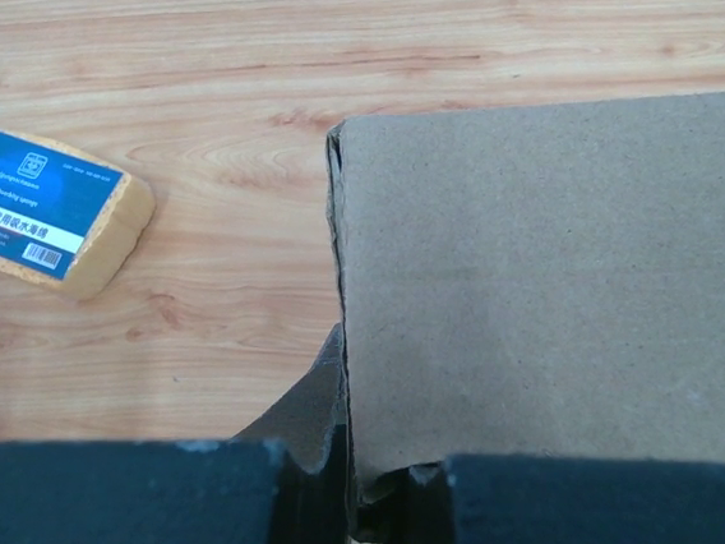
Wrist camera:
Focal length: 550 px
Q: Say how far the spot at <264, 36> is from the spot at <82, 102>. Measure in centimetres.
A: 11.7
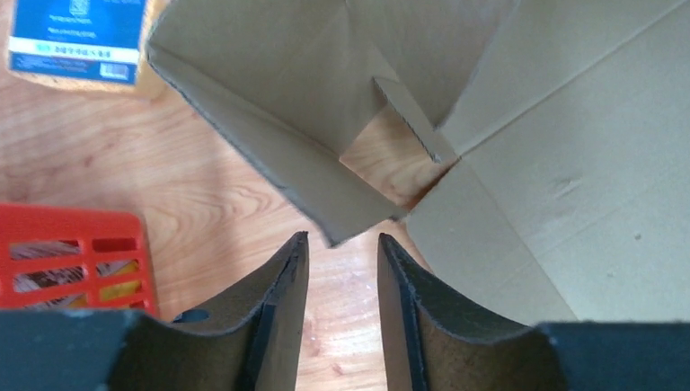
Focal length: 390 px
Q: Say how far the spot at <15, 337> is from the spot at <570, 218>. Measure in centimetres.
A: 25.8
